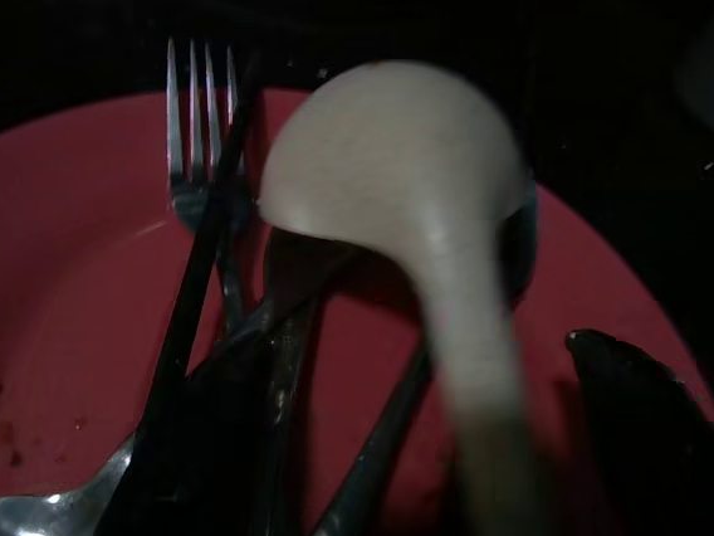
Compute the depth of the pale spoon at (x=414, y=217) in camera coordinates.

Approx. 94 mm.

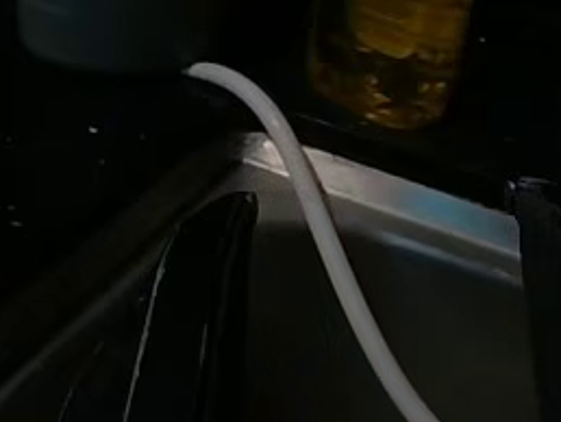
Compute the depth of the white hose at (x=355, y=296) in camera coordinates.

Approx. 410 mm.

